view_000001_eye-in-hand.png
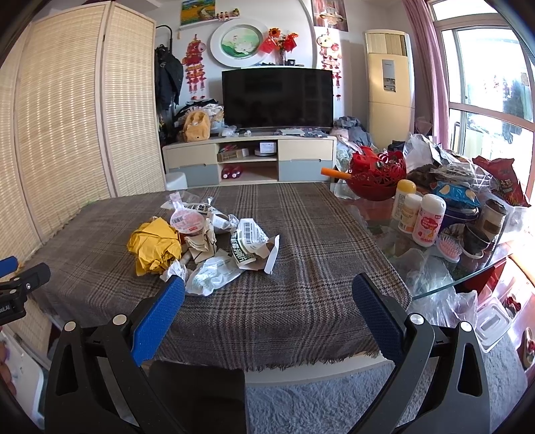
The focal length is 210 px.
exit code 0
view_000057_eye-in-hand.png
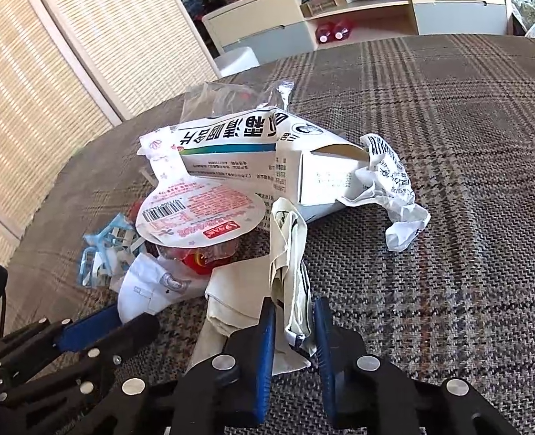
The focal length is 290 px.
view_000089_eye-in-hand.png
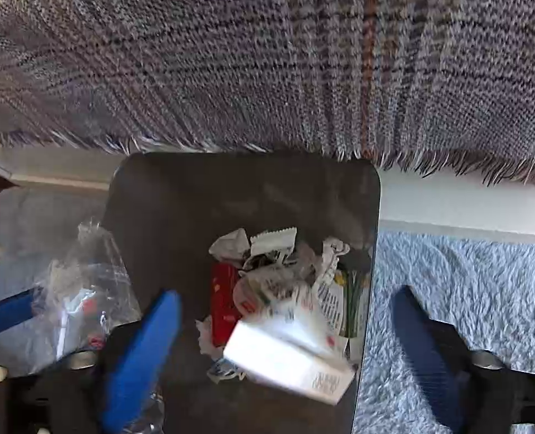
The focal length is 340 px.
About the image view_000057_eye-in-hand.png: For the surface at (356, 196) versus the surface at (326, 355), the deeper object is the surface at (356, 196).
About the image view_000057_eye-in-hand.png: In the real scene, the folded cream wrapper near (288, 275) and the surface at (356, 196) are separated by 55 millimeters, point to point.
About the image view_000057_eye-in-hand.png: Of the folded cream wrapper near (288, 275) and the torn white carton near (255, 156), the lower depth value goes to the folded cream wrapper.
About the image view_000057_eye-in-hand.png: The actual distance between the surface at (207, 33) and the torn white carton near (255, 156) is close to 1596 millimeters.
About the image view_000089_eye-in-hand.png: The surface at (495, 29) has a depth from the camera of 80 millimeters.
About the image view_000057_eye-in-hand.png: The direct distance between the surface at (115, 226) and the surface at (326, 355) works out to 188 millimeters.
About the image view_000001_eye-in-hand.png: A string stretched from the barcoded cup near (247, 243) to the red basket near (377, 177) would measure 389 millimeters.
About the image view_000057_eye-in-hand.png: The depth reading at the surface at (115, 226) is 204 millimeters.
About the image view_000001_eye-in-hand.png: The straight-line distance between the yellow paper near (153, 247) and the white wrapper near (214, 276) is 102 millimeters.
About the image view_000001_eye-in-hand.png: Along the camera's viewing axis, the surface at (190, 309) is 254 millimeters out.
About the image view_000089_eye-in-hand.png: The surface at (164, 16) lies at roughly 108 millimeters from the camera.
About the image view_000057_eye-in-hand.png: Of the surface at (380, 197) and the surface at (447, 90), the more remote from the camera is the surface at (447, 90).
